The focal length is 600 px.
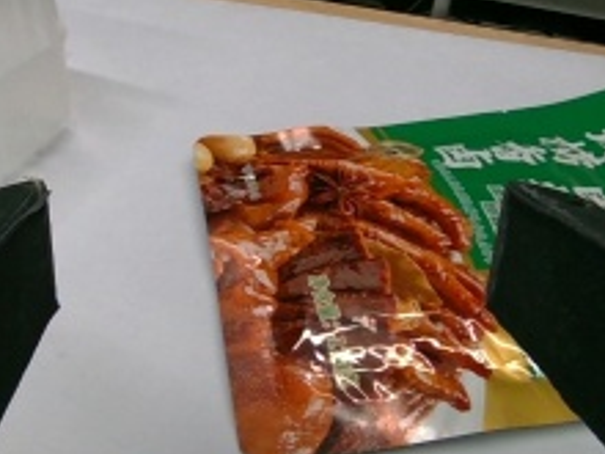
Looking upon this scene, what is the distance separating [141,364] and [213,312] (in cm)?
3.2

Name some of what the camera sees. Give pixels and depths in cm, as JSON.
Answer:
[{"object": "pouch", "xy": [408, 276], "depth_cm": 22.2}]

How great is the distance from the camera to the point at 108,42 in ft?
1.228

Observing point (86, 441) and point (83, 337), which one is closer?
point (86, 441)

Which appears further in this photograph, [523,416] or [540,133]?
[540,133]

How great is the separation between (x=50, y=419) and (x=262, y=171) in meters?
0.135

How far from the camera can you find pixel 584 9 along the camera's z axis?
1.536 meters

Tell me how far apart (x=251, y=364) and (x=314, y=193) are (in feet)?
0.276

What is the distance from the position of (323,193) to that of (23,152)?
142 mm

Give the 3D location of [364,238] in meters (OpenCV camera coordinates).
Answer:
(0.023, 0.004, 0.235)

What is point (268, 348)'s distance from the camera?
20.0cm

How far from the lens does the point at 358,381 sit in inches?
7.61

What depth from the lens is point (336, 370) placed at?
7.67 inches

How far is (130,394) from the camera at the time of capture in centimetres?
19.0

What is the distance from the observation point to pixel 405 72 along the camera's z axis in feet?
1.195

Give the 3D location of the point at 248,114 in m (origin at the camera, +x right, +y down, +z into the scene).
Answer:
(-0.030, -0.061, 0.320)

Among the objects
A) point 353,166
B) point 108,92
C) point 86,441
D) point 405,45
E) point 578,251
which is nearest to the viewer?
point 578,251

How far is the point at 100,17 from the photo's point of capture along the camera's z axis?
1.321 ft
